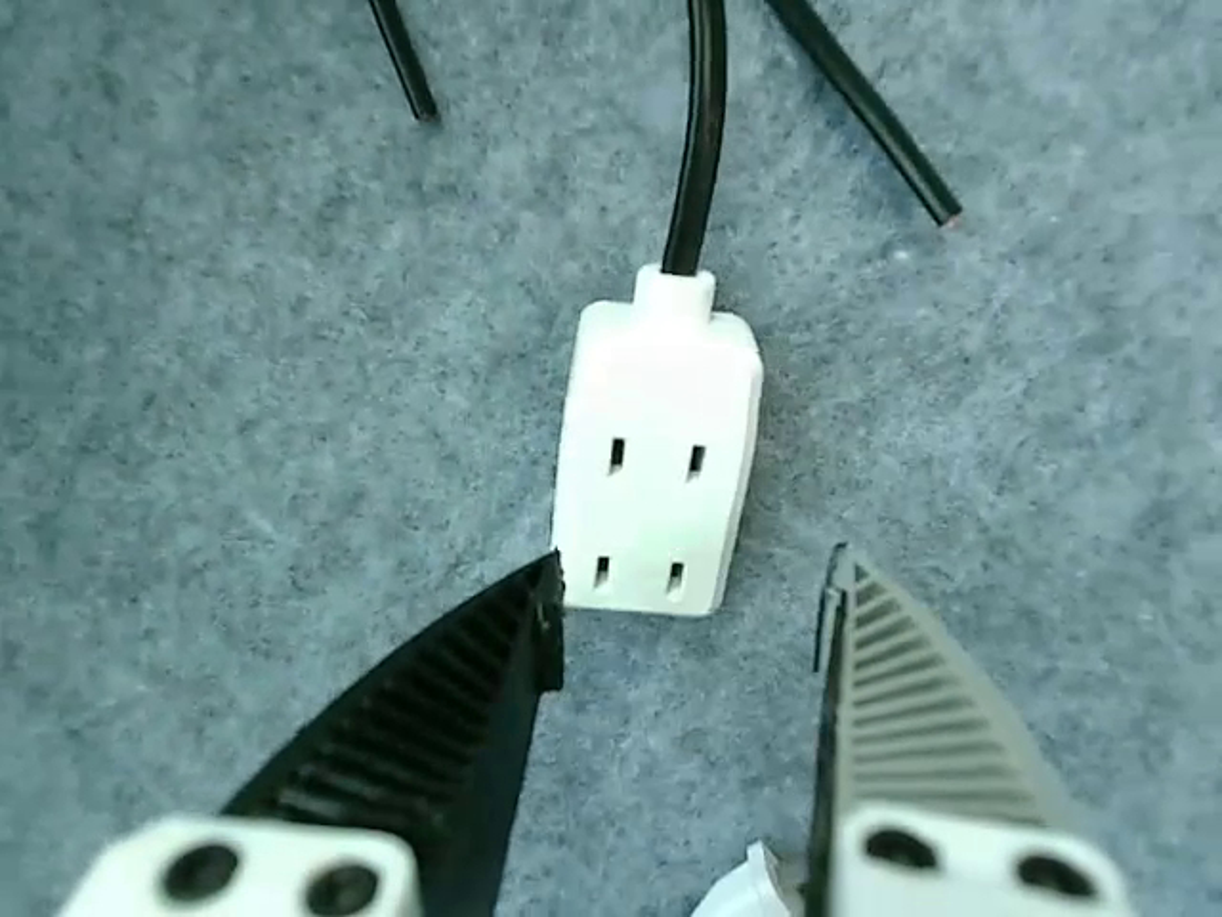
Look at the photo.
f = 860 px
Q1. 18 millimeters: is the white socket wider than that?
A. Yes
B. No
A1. A. Yes

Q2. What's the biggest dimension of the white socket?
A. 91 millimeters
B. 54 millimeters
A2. B. 54 millimeters

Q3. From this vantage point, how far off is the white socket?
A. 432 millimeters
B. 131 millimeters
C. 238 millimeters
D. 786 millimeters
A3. B. 131 millimeters

